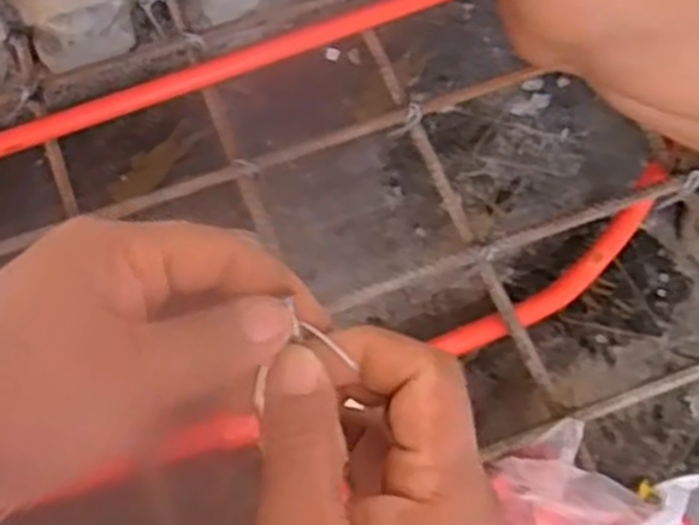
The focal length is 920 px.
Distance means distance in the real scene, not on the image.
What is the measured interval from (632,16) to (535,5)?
61mm

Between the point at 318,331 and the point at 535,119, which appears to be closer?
the point at 318,331

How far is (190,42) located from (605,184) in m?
0.425

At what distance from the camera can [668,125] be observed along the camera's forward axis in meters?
0.643

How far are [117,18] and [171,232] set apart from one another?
2.028ft

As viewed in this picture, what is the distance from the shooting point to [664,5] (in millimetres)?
586

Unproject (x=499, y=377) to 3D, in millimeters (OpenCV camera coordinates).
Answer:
(130, 100, 863)

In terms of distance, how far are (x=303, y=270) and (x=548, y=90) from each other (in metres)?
0.309

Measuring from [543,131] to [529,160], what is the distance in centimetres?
3.3

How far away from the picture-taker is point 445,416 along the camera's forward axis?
0.299 meters

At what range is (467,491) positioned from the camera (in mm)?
297

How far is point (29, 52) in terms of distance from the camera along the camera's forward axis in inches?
33.15

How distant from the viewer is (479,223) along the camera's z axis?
89.2 cm

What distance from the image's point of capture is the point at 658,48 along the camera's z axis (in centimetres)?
60.0

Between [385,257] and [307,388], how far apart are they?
0.555 metres

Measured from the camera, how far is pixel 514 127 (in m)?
0.930

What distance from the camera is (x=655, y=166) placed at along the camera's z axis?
0.874 m

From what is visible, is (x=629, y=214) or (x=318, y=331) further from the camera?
(x=629, y=214)

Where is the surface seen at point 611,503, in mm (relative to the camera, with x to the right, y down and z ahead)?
(194, 180, 756)

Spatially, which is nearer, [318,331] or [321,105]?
[318,331]

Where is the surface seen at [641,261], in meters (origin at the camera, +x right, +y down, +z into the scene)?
(0.262, -0.003, 0.901)
